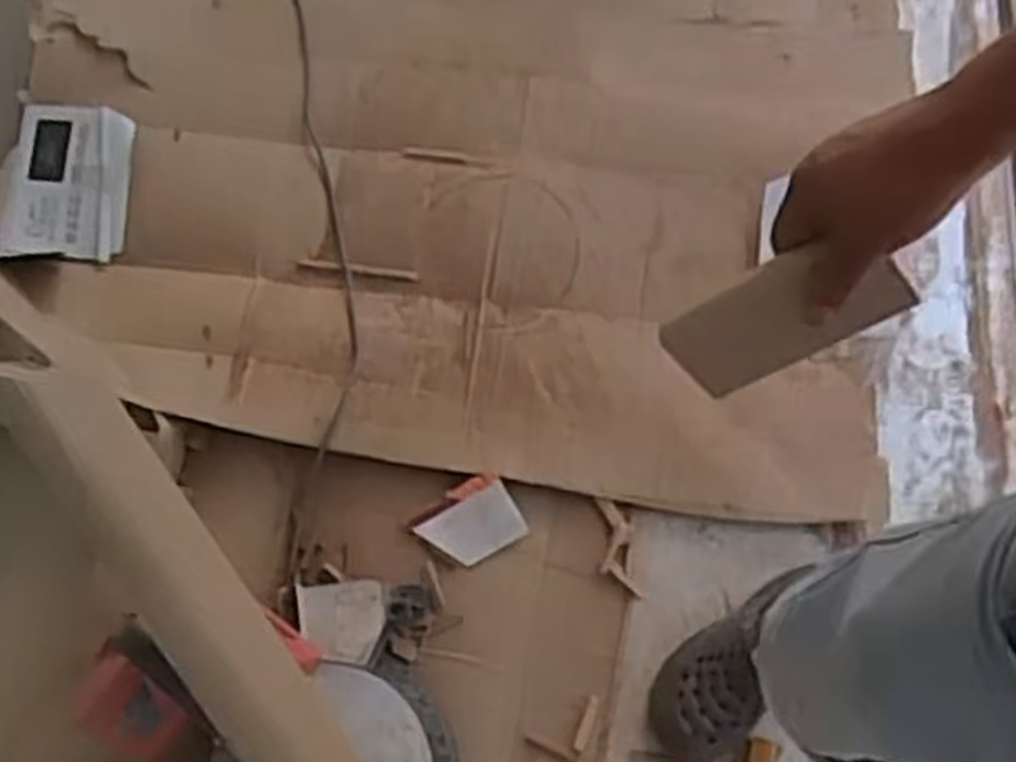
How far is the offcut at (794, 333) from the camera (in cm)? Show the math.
Endpoints: (675, 364), (894, 261)
Physical span: about 13.9 cm
Span in the image = sqrt((894 - 675)^2 + (364 - 261)^2) = 242 px
Focal length: about 1160 px
Distance = focal length * physical span / span in the image = 1160 * 13.9 / 242 = 66.6 cm
